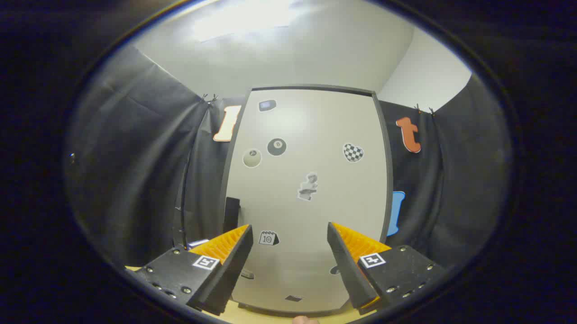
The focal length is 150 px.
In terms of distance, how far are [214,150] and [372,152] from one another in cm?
91.4

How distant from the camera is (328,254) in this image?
9.81 inches

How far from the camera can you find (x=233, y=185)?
30.8cm

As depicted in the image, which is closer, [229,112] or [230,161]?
[230,161]

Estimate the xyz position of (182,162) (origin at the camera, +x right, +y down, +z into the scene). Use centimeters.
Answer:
(-76.3, -4.2, 83.0)

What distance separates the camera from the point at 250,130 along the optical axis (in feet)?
1.126

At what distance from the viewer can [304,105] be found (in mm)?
351

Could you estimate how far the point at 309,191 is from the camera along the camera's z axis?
0.291m

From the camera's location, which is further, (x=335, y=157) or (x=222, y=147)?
(x=222, y=147)

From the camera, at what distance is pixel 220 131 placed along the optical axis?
90.6cm

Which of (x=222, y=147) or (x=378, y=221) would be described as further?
(x=222, y=147)

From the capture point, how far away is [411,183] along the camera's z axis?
27.98 inches

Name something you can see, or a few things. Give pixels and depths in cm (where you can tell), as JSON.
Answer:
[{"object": "light wooden tabletop", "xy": [270, 317]}, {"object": "person", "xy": [305, 320]}, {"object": "small dark handle", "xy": [231, 214], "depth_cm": 26.6}]

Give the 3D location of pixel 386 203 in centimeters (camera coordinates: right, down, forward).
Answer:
(20.8, 8.9, 26.7)

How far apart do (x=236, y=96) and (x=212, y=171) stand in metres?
0.729

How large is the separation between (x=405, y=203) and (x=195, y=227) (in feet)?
4.474

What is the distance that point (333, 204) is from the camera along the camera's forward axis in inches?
10.98

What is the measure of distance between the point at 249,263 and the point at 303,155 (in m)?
0.306
